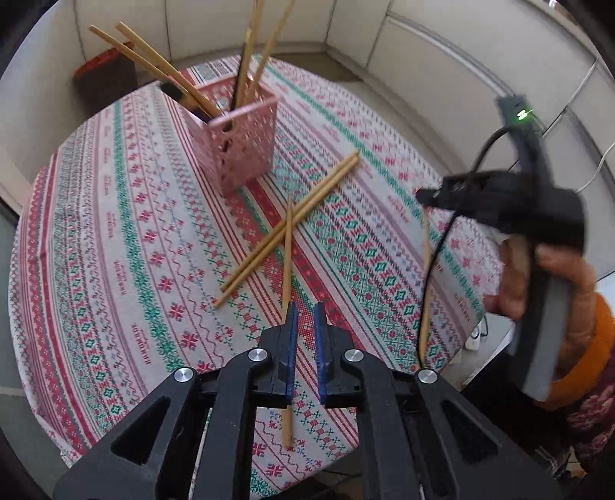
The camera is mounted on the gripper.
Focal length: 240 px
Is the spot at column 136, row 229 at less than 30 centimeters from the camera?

yes

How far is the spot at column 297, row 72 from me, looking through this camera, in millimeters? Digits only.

377

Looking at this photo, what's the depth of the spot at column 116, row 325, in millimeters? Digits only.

164

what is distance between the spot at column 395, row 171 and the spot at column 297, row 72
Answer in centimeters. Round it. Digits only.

30

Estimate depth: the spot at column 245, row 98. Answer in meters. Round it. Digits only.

0.19

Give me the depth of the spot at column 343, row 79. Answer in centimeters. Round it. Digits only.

87

